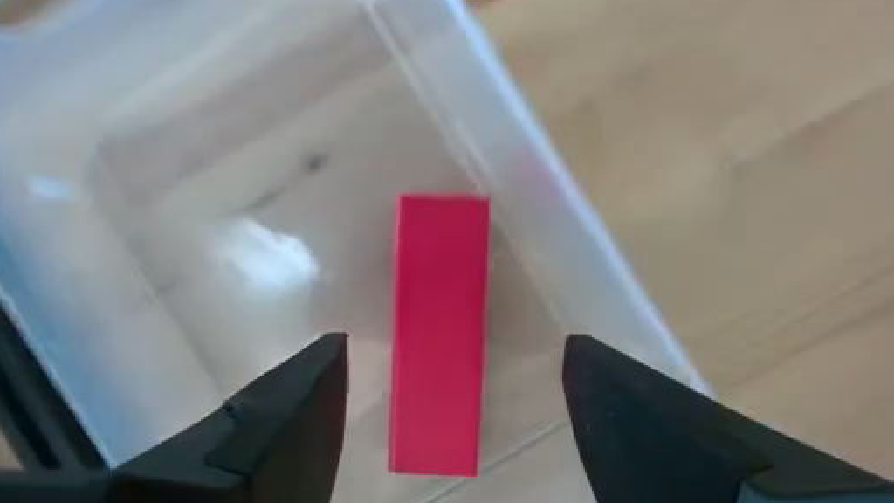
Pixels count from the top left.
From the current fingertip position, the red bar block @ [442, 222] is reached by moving 0.1 cm left, 0.7 cm up and 7.6 cm forward.
